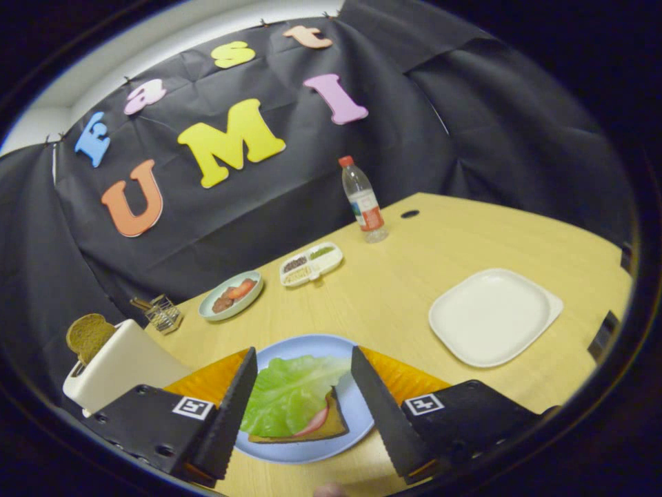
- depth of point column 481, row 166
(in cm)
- 73.4 centimeters.
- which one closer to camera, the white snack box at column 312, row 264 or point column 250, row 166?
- The white snack box at column 312, row 264.
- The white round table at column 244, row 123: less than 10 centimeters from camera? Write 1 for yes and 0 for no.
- Not in the image.
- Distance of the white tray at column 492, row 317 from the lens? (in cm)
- 19.9 centimeters.
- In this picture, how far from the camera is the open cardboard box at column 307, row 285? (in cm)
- No open cardboard box in this image.
